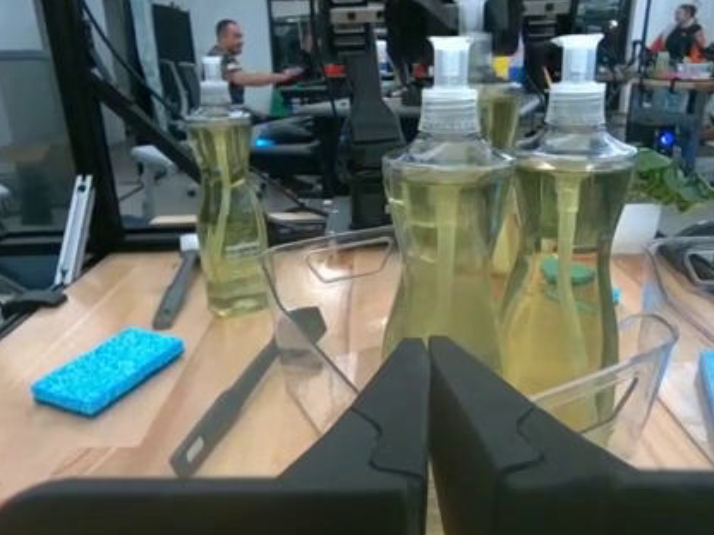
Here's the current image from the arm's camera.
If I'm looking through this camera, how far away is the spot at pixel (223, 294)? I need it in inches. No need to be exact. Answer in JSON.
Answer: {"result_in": 22}
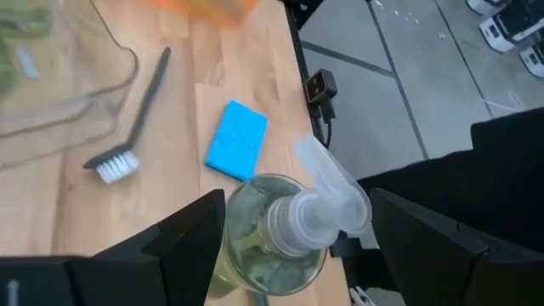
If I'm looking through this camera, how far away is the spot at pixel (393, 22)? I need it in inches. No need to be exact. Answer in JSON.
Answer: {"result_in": 116}
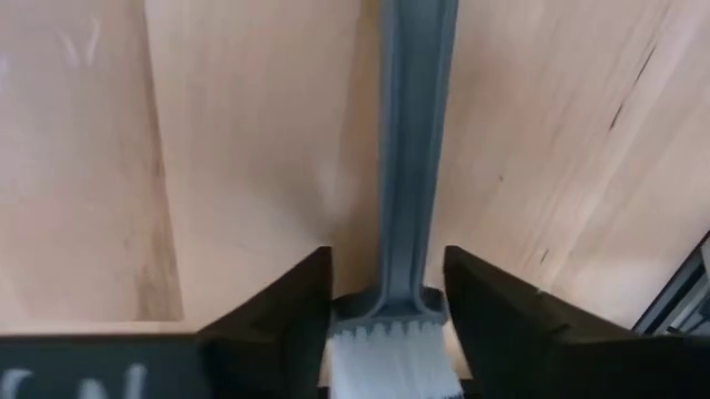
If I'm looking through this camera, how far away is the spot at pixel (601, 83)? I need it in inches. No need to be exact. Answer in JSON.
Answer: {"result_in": 4}
